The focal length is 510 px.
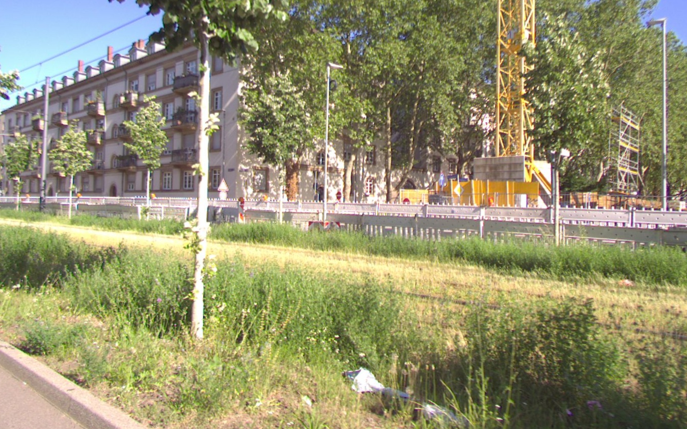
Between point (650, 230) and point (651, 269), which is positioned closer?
point (651, 269)

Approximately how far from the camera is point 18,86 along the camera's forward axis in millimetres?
11618

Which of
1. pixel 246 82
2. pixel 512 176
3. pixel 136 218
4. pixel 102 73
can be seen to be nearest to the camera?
pixel 136 218

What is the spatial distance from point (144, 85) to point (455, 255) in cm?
4525

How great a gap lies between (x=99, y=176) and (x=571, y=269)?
56.0 metres

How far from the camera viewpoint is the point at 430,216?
713 inches

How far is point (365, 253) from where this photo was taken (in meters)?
14.0

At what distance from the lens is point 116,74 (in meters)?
53.3

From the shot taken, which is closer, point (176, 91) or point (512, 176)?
point (512, 176)

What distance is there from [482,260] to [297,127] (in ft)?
33.8

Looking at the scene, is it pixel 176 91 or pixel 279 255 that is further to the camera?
pixel 176 91

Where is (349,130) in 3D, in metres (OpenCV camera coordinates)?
(0.44, -5.81, 35.61)

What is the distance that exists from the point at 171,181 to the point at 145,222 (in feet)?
66.8

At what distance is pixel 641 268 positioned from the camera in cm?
966

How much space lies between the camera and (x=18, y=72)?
1134cm

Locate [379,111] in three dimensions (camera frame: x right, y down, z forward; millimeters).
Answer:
(2834, -7910, 39673)

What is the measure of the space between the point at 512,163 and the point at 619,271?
26.1m

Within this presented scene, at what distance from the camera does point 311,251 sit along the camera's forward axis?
14.7 m

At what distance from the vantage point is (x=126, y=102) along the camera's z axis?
51999 mm

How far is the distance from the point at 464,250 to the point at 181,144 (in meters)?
37.5

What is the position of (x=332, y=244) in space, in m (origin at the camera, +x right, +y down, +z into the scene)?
(-0.31, 0.84, 14.93)

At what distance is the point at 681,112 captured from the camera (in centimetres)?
5720

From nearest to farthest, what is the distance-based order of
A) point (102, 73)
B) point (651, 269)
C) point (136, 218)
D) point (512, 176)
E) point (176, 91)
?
point (651, 269) → point (136, 218) → point (512, 176) → point (176, 91) → point (102, 73)
